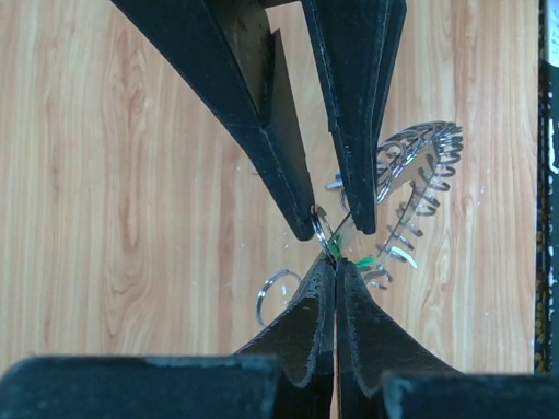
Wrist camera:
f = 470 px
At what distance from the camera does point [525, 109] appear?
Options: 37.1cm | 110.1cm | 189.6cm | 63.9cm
37.1cm
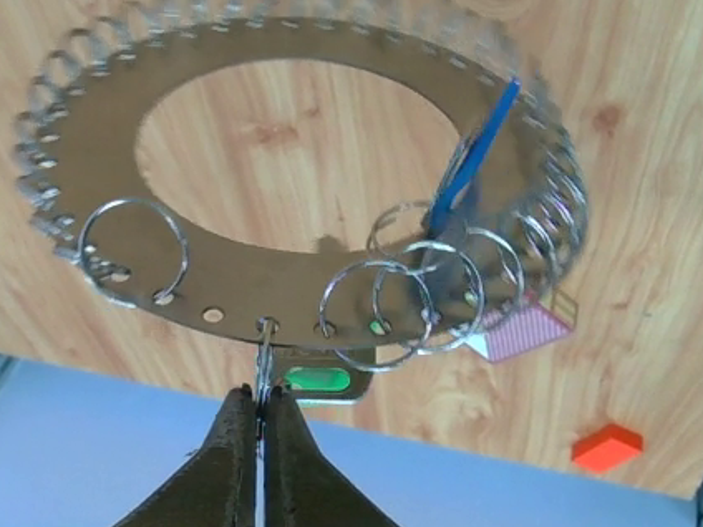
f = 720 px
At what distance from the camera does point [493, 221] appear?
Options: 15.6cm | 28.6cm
15.6cm
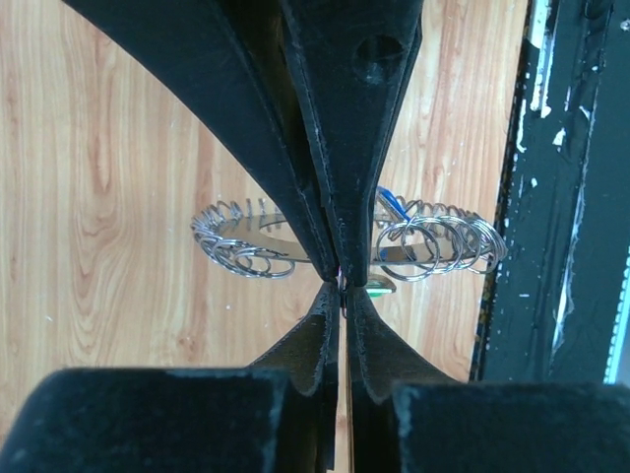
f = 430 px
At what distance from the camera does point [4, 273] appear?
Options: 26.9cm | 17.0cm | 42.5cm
42.5cm
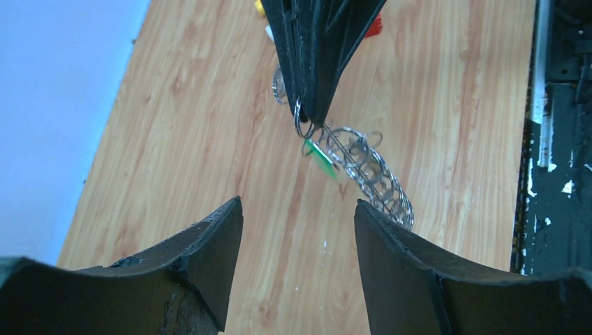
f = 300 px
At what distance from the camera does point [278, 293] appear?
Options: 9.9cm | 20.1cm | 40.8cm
40.8cm
